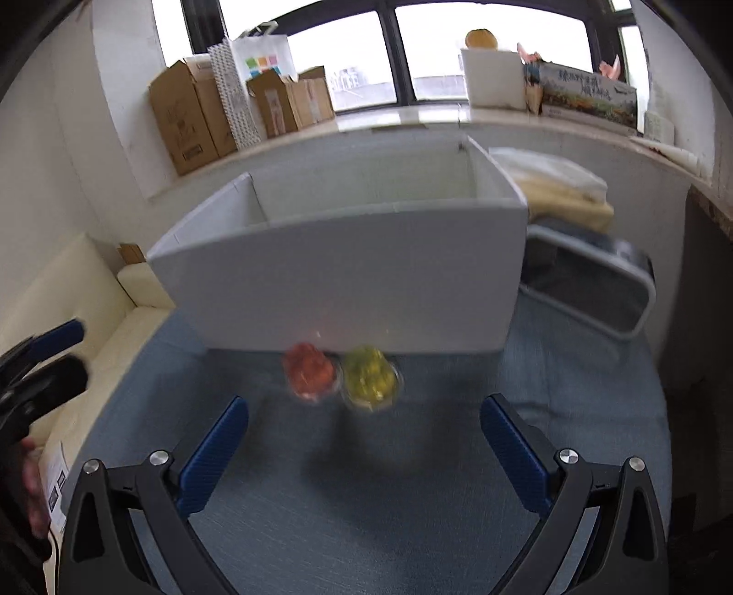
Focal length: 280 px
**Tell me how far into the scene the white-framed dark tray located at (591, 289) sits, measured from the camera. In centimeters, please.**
21.2 cm

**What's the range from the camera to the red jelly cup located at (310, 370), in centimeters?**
19.5 cm

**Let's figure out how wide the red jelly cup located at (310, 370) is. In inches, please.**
1.7 in

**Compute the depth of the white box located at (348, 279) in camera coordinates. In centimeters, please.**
17.1 cm

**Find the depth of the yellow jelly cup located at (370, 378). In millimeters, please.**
179 mm

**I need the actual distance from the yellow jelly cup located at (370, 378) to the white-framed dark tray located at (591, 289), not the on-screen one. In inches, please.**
9.3 in

